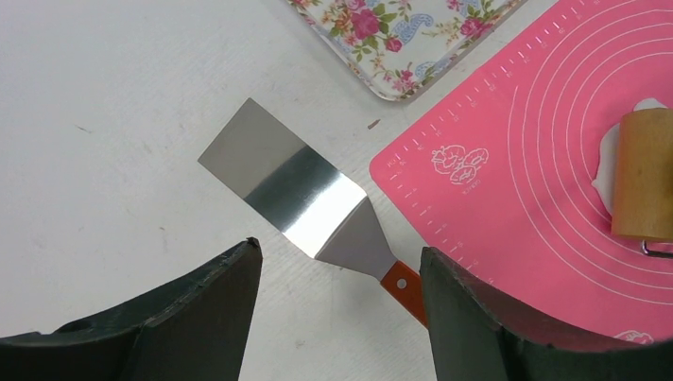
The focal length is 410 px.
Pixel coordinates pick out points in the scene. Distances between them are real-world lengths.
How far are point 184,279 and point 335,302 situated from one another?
0.799ft

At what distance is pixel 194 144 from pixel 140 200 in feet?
0.224

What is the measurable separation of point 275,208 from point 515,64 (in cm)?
23.5

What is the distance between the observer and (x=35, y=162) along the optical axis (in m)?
0.373

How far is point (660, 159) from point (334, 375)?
0.296 m

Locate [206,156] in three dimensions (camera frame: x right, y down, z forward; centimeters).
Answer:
(-11.2, -2.9, 35.8)

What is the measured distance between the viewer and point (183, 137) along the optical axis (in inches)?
14.24

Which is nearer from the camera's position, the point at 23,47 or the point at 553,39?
the point at 553,39

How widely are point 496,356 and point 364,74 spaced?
0.307 metres

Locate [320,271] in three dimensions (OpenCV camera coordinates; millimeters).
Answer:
(-13, 68, 340)

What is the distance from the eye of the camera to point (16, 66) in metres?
0.383

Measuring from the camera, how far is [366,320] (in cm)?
33.3

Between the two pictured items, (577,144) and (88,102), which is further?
(88,102)

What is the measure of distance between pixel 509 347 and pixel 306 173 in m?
0.293

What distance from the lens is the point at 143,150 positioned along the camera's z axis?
0.364 metres

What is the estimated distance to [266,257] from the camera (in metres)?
0.346

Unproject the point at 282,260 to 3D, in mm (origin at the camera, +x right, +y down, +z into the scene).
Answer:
(-45, 59, 344)

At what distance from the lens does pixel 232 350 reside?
0.119 m

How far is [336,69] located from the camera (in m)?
0.354

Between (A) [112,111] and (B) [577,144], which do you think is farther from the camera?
(A) [112,111]

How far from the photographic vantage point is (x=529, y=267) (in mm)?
324
